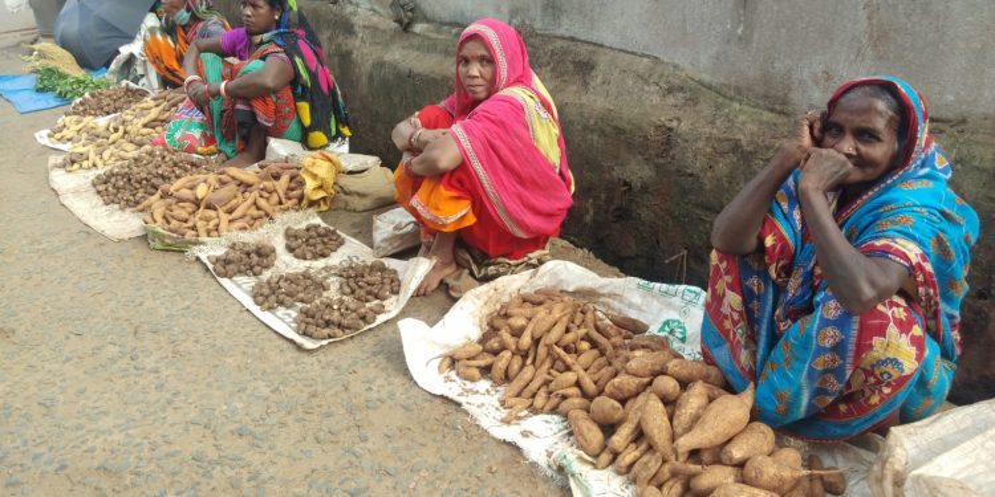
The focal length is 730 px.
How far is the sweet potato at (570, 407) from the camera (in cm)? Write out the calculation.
Edge pixels: (556, 410), (589, 400)
Physical span: about 12.2 cm
Span in pixels = sqrt((589 - 556)^2 + (410 - 400)^2) = 34 px
Depth = focal length * physical span / span in pixels = 730 * 12.2 / 34 = 261.9 cm
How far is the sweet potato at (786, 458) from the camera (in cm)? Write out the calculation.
Edge pixels: (768, 455), (802, 467)
Physical span: about 10.4 cm
Span in pixels = sqrt((802 - 768)^2 + (467 - 455)^2) = 36 px
Depth = focal length * physical span / span in pixels = 730 * 10.4 / 36 = 210.9 cm
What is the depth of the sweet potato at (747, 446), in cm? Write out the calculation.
Edge pixels: (719, 454), (775, 434)
Physical span: about 17.5 cm
Span in pixels = sqrt((775 - 719)^2 + (454 - 434)^2) = 59 px
Depth = focal length * physical span / span in pixels = 730 * 17.5 / 59 = 216.5 cm
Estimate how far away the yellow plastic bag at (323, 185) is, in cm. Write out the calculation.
Edge pixels: (320, 151), (320, 211)
Physical span: about 37.3 cm
Span in pixels = 211 - 151 = 60 px
Depth = focal length * physical span / span in pixels = 730 * 37.3 / 60 = 453.8 cm
